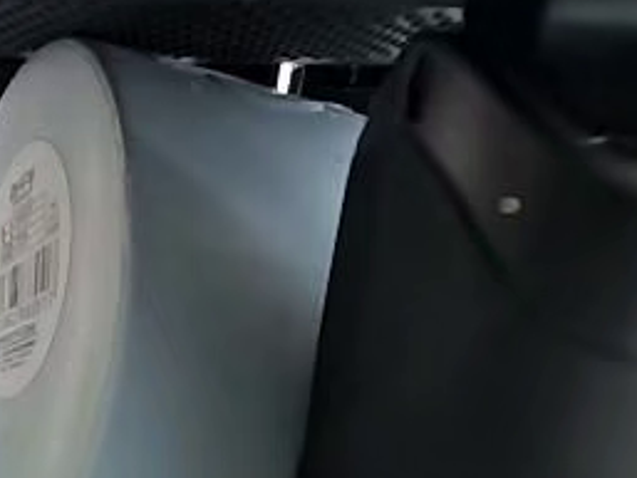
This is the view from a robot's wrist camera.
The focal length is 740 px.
From the camera, how far is the spot at (3, 422) (cm)? Roughly is fine. Number only.
8
Estimate how far from the lens the spot at (613, 372) is. (in cm) Roughly is fine. Number only.
5
What's the depth to the spot at (415, 130) (cm)? Roughly is fine. Number only.
6
I need the actual distance from the barcode label at (23, 271) to the spot at (613, 372), not the on-screen one. (in cm) Roughly is fine. Number only.
6
For this image, determine the depth of the barcode label at (23, 271). (in cm) Roughly is fine. Number only.
8
